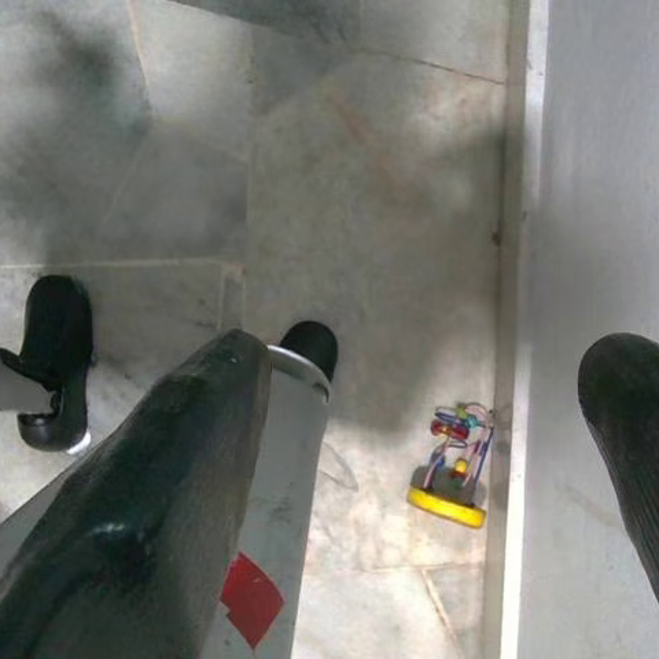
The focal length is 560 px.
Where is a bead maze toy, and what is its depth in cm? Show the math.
Position in the image: (442, 488)
Edge pixels: (445, 518), (456, 407)
Span in pixels = √((456 - 445)² + (518 - 407)²) = 112 px
True span ≈ 12.0 cm
Distance = focal length × true span / span in pixels = 560 × 12.0 / 112 = 60.0 cm
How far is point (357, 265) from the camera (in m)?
0.640
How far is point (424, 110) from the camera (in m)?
0.641
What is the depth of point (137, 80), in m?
0.624
